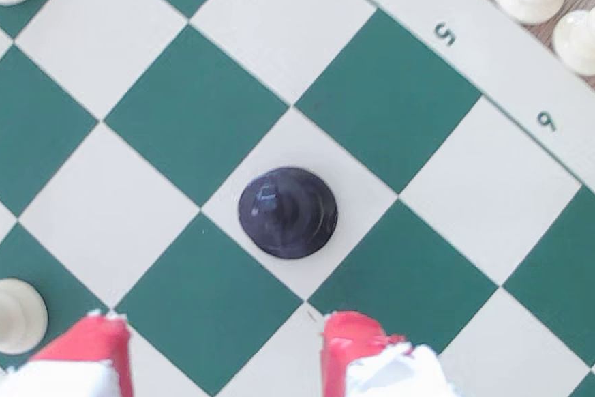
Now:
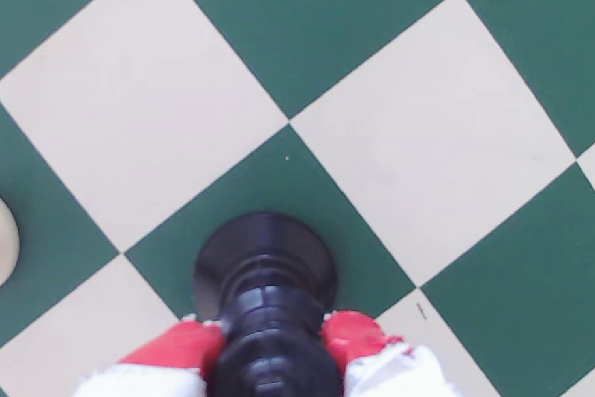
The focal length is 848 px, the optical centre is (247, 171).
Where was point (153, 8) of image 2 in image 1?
[107, 154]
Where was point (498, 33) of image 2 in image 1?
[324, 126]
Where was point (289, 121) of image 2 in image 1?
[200, 209]
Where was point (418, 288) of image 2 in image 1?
[305, 302]
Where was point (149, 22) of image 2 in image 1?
[106, 163]
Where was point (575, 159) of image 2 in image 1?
[397, 196]
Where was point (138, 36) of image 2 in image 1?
[101, 173]
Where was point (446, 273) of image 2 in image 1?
[322, 289]
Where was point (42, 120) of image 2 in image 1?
[51, 234]
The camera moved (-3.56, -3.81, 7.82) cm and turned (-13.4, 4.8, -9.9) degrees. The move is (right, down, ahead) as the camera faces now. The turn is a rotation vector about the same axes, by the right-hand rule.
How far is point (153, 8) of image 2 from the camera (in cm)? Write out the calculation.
In image 1: (107, 154)
Lens distortion: small
Corrected for the turn = (107, 154) rotated by (13.4, -4.8, 9.9) degrees = (49, -82)
Parallax in x = 49 − 153 = -104 px
Pixels from centre = 49 − 247 = -198 px
Depth = (focal length × move right − pixels from centre × move ahead) ÷ parallax = (848 × (-3.56) − (-198) × 7.82) ÷ (-104) = (-3018.88 − (-1548.36)) ÷ (-104) = -1470.52 ÷ (-104) = 14.1 cm
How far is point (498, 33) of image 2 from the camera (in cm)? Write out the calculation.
In image 1: (324, 126)
Lens distortion: too large to triangulate
Depth ≈ 14.0 cm
